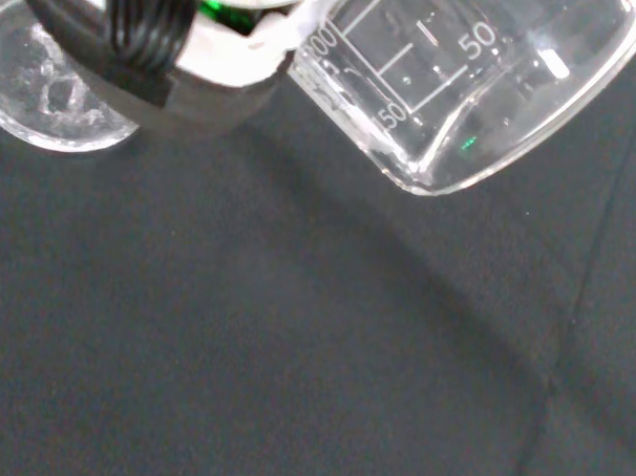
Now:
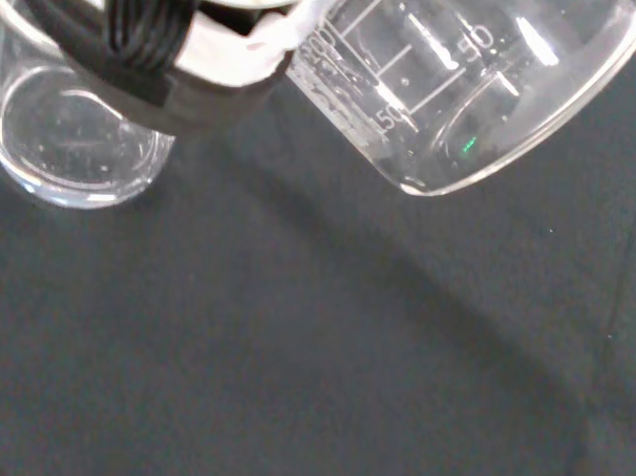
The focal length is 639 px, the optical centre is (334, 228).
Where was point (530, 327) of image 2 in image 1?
[502, 307]
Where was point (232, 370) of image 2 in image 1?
[209, 331]
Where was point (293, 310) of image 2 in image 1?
[274, 274]
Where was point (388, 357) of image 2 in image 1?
[365, 327]
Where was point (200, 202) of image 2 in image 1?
[185, 154]
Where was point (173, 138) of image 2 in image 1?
hidden
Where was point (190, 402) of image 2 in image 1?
[164, 360]
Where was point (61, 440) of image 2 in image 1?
[26, 393]
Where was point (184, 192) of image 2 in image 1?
[168, 141]
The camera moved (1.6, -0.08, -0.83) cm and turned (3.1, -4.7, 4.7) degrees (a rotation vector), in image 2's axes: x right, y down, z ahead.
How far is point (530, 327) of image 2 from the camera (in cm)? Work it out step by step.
In image 1: (502, 307)
Lens distortion: small
With the camera's turn undone = (502, 307) rotated by (-3.1, 4.7, -4.7) degrees = (569, 328)
Disparity in x = 569 - 530 = 39 px
Pixels from centre = 569 - 334 = 235 px
Depth = (focal length * move right - pixels from centre * move ahead) / disparity = (639 * 1.6 - 235 * (-0.83)) / 39 = (1022.4 - (-195.05)) / 39 = 1217.45 / 39 = 31.2 cm
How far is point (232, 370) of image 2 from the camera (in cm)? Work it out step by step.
In image 1: (209, 331)
Lens distortion: small
With the camera's turn undone = (209, 331) rotated by (-3.1, 4.7, -4.7) degrees = (272, 373)
Disparity in x = 272 - 232 = 40 px
Pixels from centre = 272 - 334 = -62 px
Depth = (focal length * move right - pixels from centre * move ahead) / disparity = (639 * 1.6 - (-62) * (-0.83)) / 40 = (1022.4 - 51.46) / 40 = 970.94 / 40 = 24.3 cm
